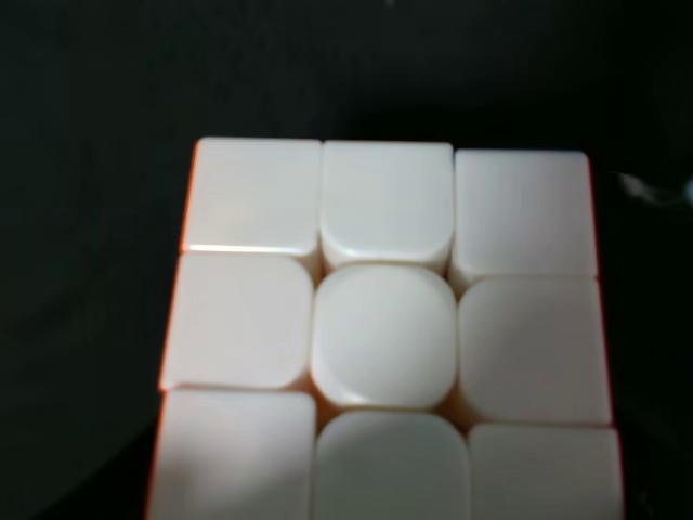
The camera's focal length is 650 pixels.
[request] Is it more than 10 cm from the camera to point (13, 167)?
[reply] yes
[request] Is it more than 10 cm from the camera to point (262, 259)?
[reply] no
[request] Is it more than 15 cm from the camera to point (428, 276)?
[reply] no
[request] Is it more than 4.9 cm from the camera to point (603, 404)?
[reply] yes
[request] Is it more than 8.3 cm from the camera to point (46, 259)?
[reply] yes
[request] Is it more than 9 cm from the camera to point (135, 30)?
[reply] yes
